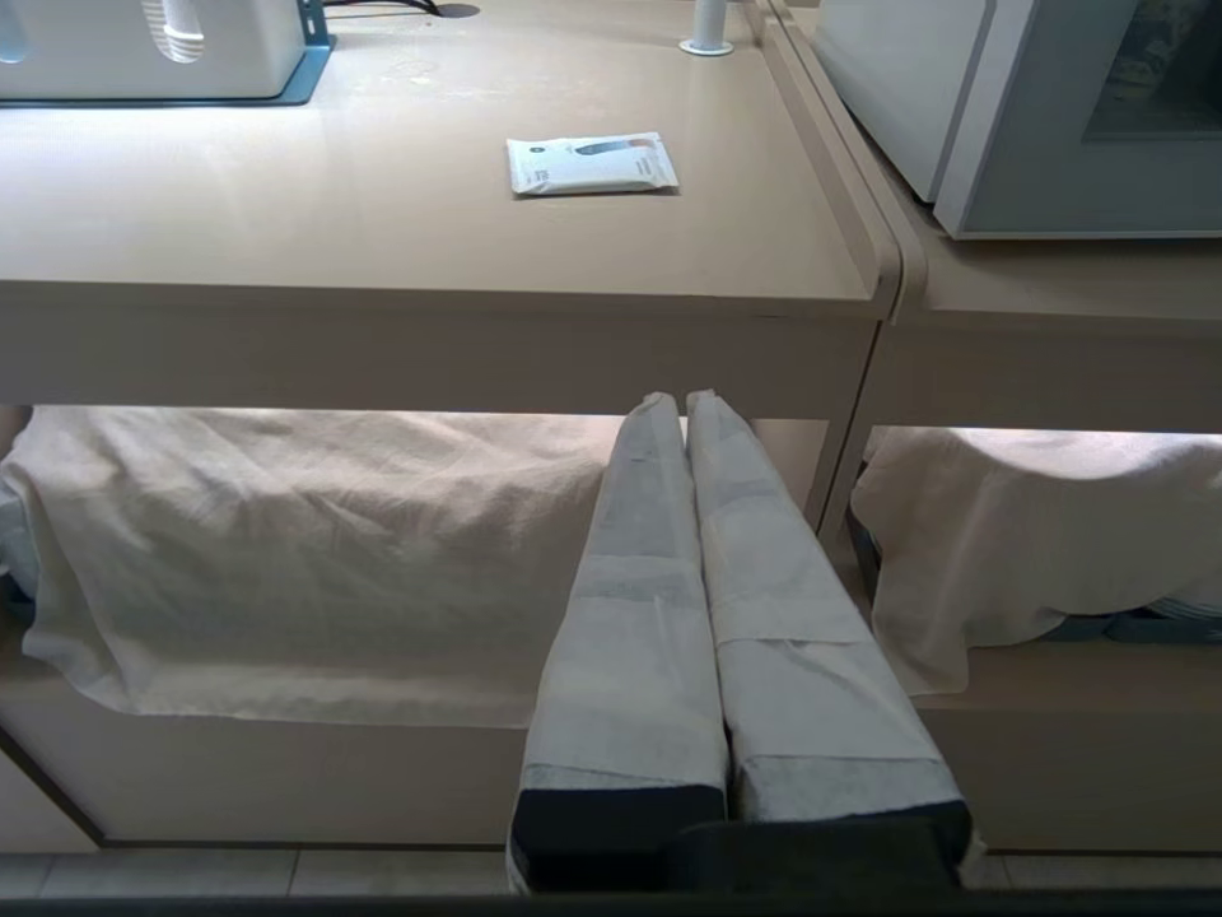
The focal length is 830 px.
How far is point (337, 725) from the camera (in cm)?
87.9
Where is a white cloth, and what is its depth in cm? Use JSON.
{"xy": [308, 562], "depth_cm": 85.2}
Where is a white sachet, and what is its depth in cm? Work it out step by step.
Location: (574, 163)
Endpoints: (510, 169), (669, 160)
Apparent size = sqrt((669 - 510)^2 + (169 - 160)^2) = 159 px
True size ≈ 12.3 cm
Distance = focal length * true size / apparent size = 830 * 12.3 / 159 = 64.2 cm
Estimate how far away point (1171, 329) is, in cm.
53.2
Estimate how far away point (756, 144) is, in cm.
69.4
